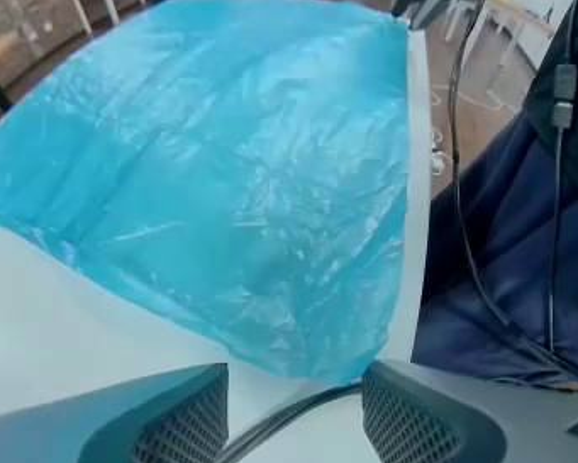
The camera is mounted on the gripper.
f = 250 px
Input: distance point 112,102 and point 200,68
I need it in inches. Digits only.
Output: 4.6
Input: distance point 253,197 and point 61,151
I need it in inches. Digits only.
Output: 8.8
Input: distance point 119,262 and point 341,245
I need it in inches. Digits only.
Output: 6.3
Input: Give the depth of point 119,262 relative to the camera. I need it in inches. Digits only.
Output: 6.5
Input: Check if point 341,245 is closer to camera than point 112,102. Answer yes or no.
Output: yes
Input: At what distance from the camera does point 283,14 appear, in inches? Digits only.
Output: 15.2
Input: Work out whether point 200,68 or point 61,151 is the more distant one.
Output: point 200,68
